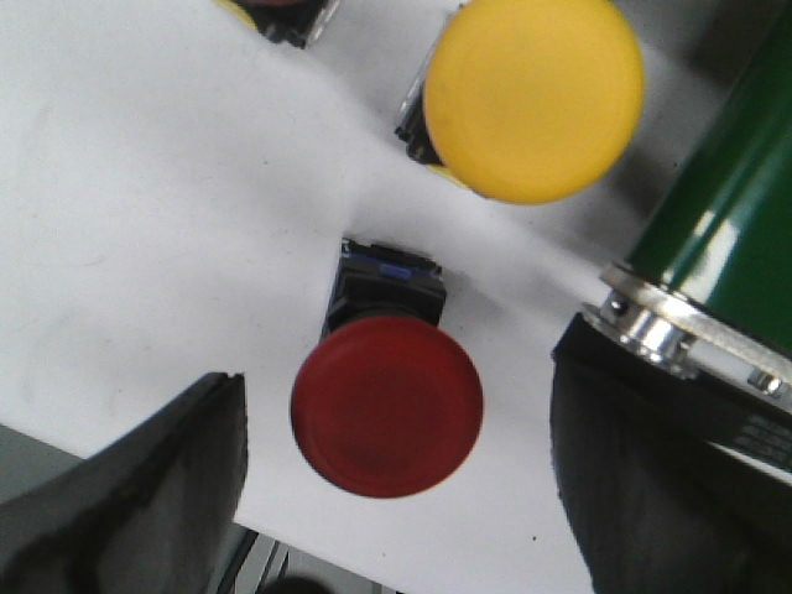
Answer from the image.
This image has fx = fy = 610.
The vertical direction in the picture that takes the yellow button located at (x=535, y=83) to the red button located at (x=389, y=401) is down.
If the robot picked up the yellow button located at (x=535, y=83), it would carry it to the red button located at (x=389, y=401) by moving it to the left in the frame.
